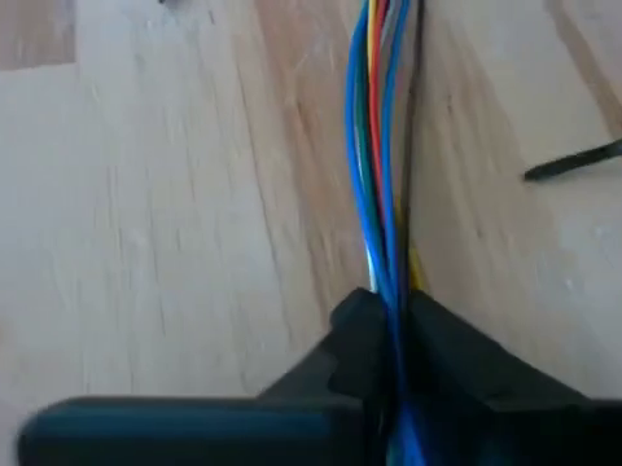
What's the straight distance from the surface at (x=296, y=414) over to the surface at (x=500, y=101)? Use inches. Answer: 3.9 inches.
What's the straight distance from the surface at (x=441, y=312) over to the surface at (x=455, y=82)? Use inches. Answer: 2.4 inches.
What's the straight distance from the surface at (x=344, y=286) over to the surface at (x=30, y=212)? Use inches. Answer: 2.6 inches.
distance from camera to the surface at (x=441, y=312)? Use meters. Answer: 0.087 meters.
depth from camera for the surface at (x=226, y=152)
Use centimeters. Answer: 9.8 centimeters.
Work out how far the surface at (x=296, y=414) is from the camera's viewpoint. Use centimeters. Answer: 3.4 centimeters.
